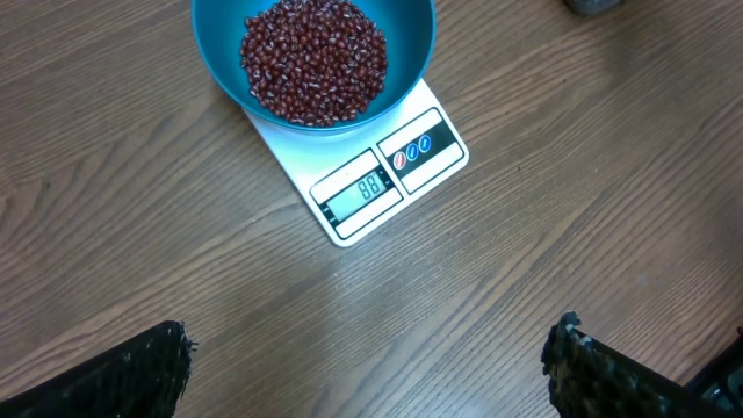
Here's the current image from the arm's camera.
### need the TCP aimed at the blue bowl @ <412, 36>, camera frame up or down?
Up

### Test item: indicate whether the blue bowl @ <412, 36> is located left or right of the gripper.
Right

### Does the hand's line of travel pass the scale @ <372, 187> at a distance of 2.8 cm or less? Write 1 for yes and 0 for no.
0

### Tell me the distance from the camera to the scale @ <372, 187>.
33.7 cm

